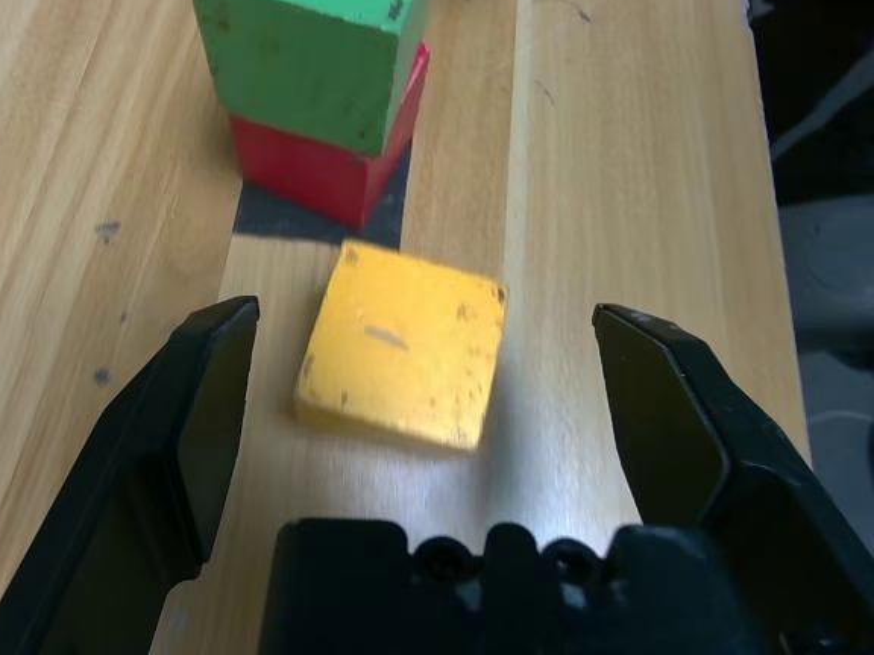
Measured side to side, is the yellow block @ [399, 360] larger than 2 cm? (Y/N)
Y
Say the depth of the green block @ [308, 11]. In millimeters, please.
Approx. 108 mm
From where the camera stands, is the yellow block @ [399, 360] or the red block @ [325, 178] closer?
The yellow block
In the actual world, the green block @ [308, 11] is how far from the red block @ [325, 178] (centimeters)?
Approx. 5 cm
